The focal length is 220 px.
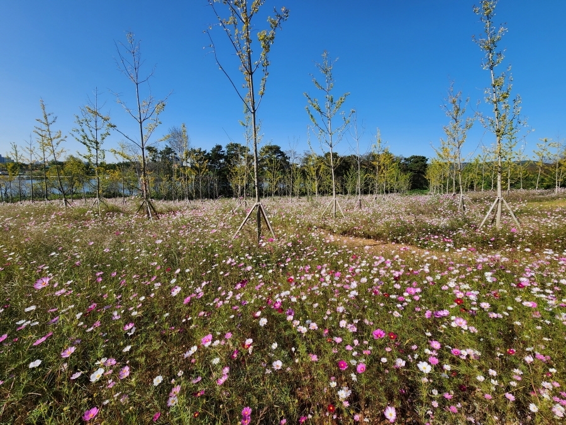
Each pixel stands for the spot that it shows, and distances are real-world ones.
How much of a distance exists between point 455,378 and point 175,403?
228 cm

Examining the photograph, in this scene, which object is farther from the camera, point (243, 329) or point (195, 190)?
point (195, 190)

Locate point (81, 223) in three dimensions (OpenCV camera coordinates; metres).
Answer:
(-7.67, 0.43, 8.35)

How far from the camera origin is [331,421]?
65.3 inches

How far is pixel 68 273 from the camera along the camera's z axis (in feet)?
12.7

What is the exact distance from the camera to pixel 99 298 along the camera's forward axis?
3211 mm

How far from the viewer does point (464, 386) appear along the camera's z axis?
183 centimetres

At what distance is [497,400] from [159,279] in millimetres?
4419

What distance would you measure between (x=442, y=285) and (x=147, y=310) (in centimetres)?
407

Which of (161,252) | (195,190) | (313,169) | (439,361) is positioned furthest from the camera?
(195,190)

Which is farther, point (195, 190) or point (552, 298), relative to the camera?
point (195, 190)

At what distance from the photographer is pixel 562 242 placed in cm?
545

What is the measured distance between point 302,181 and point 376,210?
17482 mm

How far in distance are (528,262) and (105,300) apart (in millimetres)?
6938

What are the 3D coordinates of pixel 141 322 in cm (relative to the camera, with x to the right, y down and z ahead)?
(-180, 139, 279)

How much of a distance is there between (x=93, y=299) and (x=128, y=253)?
181 centimetres

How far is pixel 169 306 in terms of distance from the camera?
10.3 feet

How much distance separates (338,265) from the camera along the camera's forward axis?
14.3 feet

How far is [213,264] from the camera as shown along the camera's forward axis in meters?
4.55

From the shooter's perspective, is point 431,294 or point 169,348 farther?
point 431,294

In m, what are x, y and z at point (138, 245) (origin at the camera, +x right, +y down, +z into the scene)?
(-3.53, 0.81, 5.34)

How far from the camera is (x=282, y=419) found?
1.73m

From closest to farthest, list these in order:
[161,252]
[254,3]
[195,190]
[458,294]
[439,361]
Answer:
[439,361], [458,294], [161,252], [254,3], [195,190]
